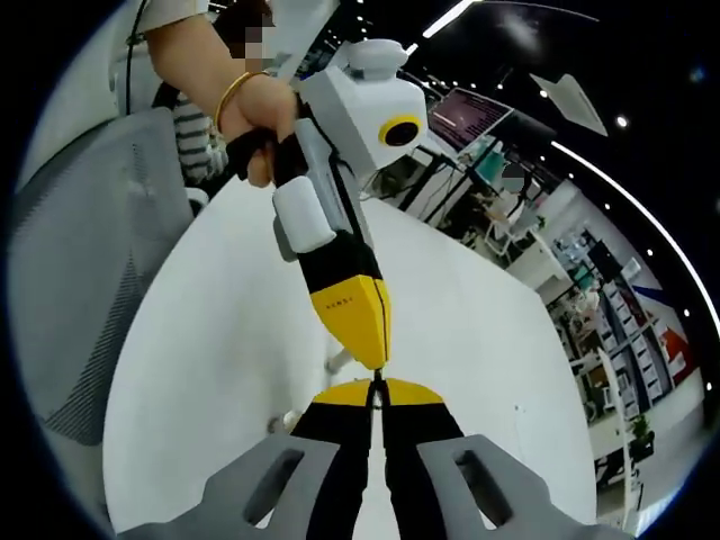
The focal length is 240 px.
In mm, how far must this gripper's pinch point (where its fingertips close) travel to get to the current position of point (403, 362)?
178

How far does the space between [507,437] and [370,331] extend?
0.39 metres

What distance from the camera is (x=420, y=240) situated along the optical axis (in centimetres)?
54.2

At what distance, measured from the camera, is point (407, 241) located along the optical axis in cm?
50.3

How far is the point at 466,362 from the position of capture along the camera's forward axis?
354 mm

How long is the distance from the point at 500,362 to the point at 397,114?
1.528 ft

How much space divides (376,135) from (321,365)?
0.709ft

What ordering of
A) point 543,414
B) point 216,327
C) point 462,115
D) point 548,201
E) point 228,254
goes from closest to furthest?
1. point 216,327
2. point 228,254
3. point 543,414
4. point 462,115
5. point 548,201

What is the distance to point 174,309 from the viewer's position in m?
0.18

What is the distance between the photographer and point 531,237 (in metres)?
3.03

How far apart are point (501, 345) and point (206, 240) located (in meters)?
0.56

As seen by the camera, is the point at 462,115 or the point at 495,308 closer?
the point at 495,308

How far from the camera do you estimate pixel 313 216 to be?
0.10 m

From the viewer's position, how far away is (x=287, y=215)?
97 mm

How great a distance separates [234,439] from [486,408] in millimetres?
352

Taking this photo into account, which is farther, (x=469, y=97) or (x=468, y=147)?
(x=469, y=97)

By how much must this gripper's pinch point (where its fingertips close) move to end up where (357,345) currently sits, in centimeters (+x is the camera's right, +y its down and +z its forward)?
(-1.1, -2.8, -1.6)

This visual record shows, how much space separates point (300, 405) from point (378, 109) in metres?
0.24

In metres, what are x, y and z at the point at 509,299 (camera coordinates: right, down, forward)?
(0.415, 0.074, 0.632)

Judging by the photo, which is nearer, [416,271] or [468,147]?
[416,271]

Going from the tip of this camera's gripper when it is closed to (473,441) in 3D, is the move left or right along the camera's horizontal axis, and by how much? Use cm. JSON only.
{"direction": "right", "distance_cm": 2.5}

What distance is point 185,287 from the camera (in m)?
0.20

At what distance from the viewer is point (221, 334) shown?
19.4cm

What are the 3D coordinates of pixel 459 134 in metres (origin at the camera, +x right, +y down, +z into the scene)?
(0.257, -0.409, 0.572)

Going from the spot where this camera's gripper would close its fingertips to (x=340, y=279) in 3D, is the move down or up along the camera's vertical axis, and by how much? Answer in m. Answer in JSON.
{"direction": "up", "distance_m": 0.060}

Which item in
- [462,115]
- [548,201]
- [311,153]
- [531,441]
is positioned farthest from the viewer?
[548,201]

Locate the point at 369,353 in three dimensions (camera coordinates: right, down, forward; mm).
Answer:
(-1, 38, 110)
